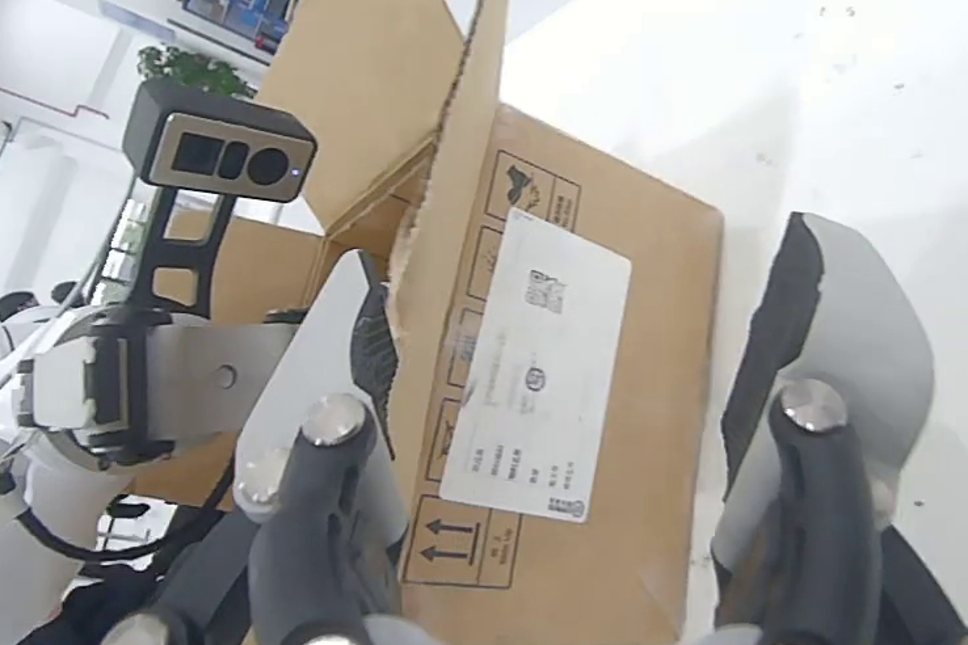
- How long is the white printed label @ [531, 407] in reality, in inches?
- roughly 4.9 in
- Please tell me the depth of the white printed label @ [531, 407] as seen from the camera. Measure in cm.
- roughly 27.1 cm
